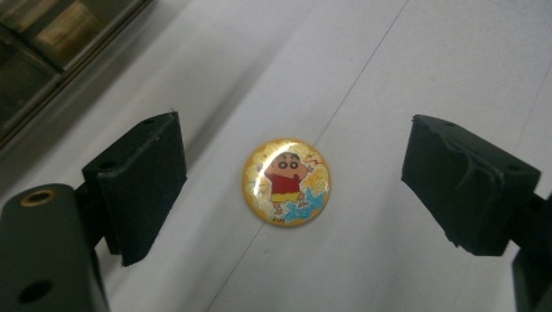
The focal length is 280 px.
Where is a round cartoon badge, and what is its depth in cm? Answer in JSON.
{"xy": [287, 172], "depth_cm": 14.1}
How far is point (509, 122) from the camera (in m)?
0.157
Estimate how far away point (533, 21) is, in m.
0.179
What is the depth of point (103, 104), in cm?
15.9
